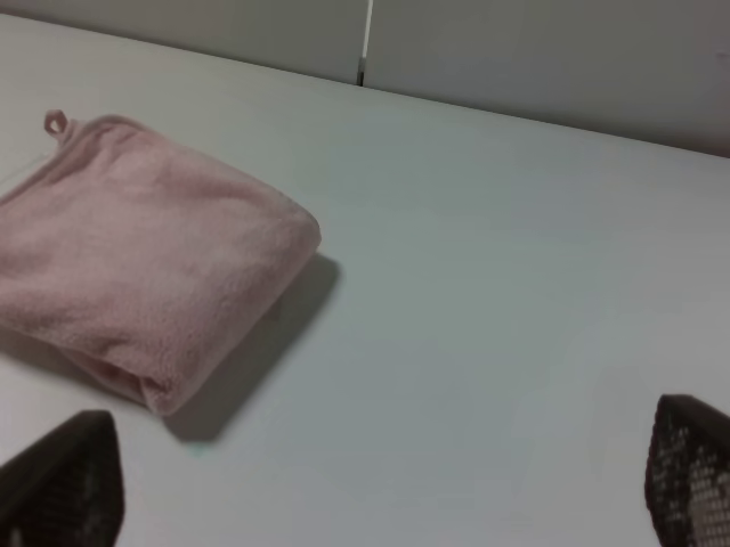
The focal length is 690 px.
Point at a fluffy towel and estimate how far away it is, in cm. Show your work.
Location: (145, 251)
Edges: (16, 190), (254, 323)
Apparent size = sqrt((254 - 16)**2 + (323 - 190)**2) = 273 px
True size ~ 17.3 cm
Distance from the camera = focal length * true size / apparent size = 690 * 17.3 / 273 = 43.7 cm
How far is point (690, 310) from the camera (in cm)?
52.9
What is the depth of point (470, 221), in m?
0.565
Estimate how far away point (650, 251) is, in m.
0.569
